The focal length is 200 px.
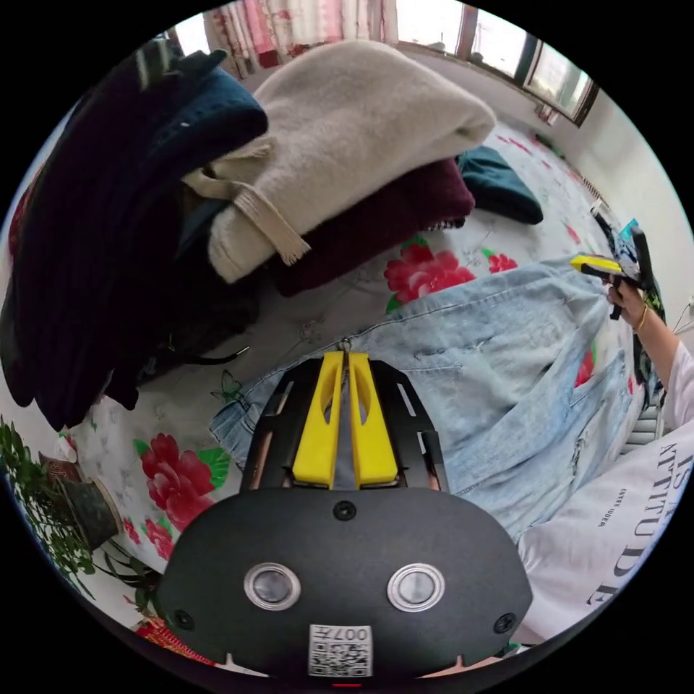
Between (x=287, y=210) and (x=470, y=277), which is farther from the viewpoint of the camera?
(x=470, y=277)

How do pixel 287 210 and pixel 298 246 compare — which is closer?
pixel 287 210

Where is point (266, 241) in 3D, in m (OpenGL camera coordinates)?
(-0.058, 0.078, -0.124)

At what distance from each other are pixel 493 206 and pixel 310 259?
359 mm

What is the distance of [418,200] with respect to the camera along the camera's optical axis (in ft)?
0.451

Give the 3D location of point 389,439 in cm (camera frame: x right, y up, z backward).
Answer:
(1.5, -3.3, -7.2)

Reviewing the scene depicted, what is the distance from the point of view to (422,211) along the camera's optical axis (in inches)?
5.65

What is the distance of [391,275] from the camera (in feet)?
0.797

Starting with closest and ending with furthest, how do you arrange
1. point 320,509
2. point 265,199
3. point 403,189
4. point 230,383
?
point 320,509 → point 265,199 → point 403,189 → point 230,383

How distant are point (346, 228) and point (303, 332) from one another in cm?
12.2

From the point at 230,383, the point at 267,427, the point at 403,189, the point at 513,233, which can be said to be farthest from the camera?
the point at 513,233

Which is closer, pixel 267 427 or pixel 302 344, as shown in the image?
pixel 267 427

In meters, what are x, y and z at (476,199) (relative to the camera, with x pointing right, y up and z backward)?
(0.225, 0.270, -0.252)

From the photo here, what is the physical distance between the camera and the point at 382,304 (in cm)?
23.6

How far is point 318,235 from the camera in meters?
0.159

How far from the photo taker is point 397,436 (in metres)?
0.073

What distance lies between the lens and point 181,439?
202 millimetres

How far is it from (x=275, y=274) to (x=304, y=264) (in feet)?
0.101

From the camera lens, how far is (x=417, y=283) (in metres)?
0.241

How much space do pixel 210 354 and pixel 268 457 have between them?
22.3cm

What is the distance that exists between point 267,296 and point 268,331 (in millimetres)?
47

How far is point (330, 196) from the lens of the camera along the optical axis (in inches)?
4.46

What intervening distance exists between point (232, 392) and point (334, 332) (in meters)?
0.142
